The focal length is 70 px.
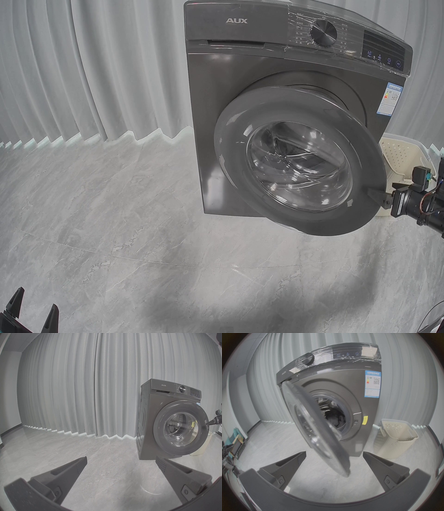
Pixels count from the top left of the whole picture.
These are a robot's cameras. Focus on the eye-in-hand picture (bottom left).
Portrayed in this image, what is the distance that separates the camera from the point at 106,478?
579 millimetres

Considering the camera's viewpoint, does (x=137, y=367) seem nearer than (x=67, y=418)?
Yes

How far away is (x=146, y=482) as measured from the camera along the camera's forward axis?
487 millimetres

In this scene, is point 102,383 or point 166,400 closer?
point 166,400

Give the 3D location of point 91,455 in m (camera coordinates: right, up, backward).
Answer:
(-0.252, -0.417, -0.866)

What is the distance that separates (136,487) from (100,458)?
493 mm

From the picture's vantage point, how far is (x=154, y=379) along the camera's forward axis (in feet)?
1.47

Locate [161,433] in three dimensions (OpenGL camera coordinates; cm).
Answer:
(44.0, -10.5, -54.7)

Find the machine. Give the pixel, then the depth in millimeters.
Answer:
(167,419), 503 millimeters

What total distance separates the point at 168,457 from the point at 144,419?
0.56 meters

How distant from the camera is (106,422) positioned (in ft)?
3.92

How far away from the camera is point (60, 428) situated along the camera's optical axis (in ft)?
4.63

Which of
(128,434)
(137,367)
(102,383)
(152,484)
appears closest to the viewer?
(152,484)

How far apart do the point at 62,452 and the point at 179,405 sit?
145.8 centimetres

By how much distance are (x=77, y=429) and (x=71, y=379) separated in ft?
2.80

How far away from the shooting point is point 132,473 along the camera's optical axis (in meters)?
0.61

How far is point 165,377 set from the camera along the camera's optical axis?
0.79m

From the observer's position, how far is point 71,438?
4.066 ft
